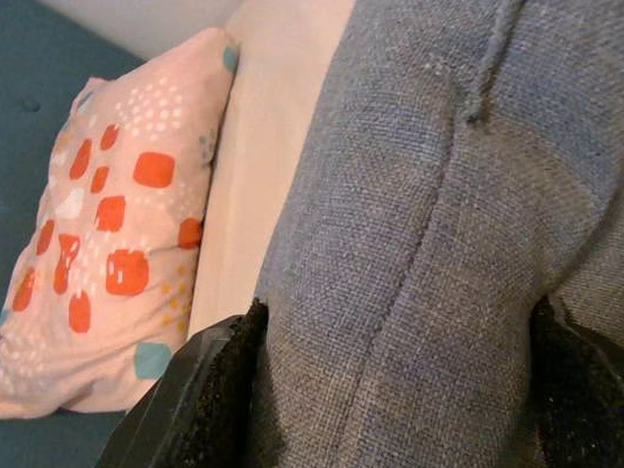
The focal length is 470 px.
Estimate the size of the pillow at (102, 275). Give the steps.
Physical size ≈ 56.6 cm
Opposite edges: (74, 410), (149, 61)
Apparent size = √((149 − 74)² + (410 − 61)²) = 357 px
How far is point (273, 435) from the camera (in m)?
0.084
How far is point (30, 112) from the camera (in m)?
0.884
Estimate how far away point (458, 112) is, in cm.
8.2
